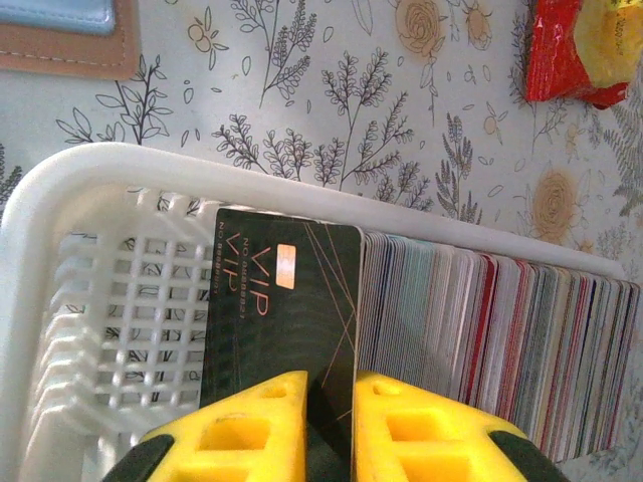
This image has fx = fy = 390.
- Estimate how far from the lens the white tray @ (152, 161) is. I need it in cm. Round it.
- 9 cm
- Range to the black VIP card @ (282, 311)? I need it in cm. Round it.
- 10 cm
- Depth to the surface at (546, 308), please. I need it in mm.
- 145 mm
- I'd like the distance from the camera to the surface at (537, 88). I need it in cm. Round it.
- 20 cm
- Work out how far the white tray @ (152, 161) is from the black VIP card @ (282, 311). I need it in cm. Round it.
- 5 cm
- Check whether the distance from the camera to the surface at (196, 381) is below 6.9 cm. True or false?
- false
